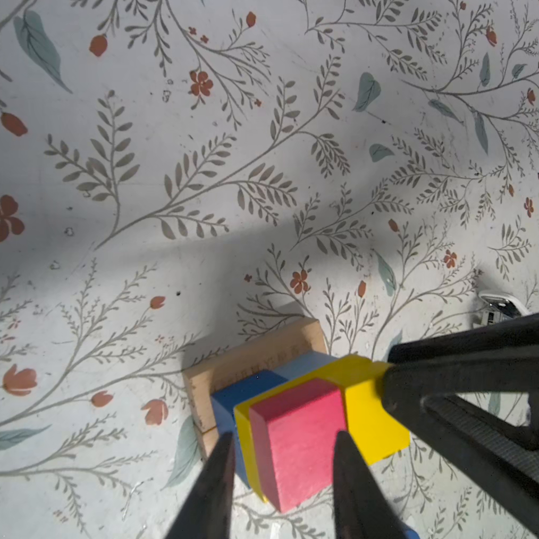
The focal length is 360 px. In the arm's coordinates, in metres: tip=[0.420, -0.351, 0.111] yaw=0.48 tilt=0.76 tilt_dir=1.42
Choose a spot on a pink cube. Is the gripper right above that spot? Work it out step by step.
Pink cube: pixel (297, 438)
Going straight down, the gripper lands at: (194, 389)
Offset right in the picture: about 0.018 m
Offset up in the picture: about -0.005 m
Picture right, in the arm's axes = (cos(yaw), sin(yaw)) = (cos(0.48), sin(0.48)) = (0.887, 0.462)
Picture up, in the arm's axes = (-sin(yaw), cos(yaw)) = (-0.462, 0.887)
Move = offset right * picture right + offset up * picture up = 0.018 * (0.887, 0.462) + (-0.005) * (-0.462, 0.887) = (0.018, 0.004) m
Goal = tip + move = (0.420, -0.351) + (0.018, 0.004) = (0.438, -0.347) m
Length of the move = sqrt(0.018^2 + 0.004^2) = 0.018 m
Lined up (within 0.02 m)? 0.018 < 0.02, so yes
